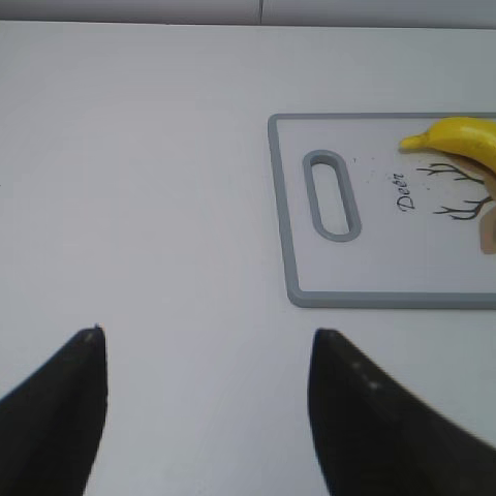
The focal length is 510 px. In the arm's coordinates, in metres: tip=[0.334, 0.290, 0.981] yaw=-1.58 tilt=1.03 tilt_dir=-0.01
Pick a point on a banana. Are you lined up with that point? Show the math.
Banana: at (479, 145)
Going straight down, the gripper lands: below the picture
Error right in the picture ~ 0.250 m
Error up in the picture ~ 0.302 m
Picture right, in the arm's axes = (cos(yaw), sin(yaw)) = (cos(-1.58), sin(-1.58)) = (-0.009, -1.000)
Picture up, in the arm's axes = (-sin(yaw), cos(yaw)) = (1.000, -0.009)
Move = error right * picture right + error up * picture up = 0.250 * (-0.009, -1.000) + 0.302 * (1.000, -0.009) = (0.300, -0.253) m
Goal = tip + move = (0.334, 0.290) + (0.300, -0.253) = (0.634, 0.037) m
Distance to move = sqrt(0.300**2 + (-0.253)**2) = 0.392 m
Lined up (within 0.02 m)? 0.392 >= 0.02, so no
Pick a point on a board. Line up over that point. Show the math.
Board: at (402, 300)
Going straight down, the gripper lands: below the picture
Error right in the picture ~ 0.153 m
Error up in the picture ~ 0.151 m
Picture right, in the arm's axes = (cos(yaw), sin(yaw)) = (cos(-1.58), sin(-1.58)) = (-0.009, -1.000)
Picture up, in the arm's axes = (-sin(yaw), cos(yaw)) = (1.000, -0.009)
Move = error right * picture right + error up * picture up = 0.153 * (-0.009, -1.000) + 0.151 * (1.000, -0.009) = (0.150, -0.154) m
Goal = tip + move = (0.334, 0.290) + (0.150, -0.154) = (0.484, 0.136) m
Distance to move = sqrt(0.150**2 + (-0.154)**2) = 0.215 m
Lined up before the move (within 0.02 m)? 0.215 >= 0.02, so no
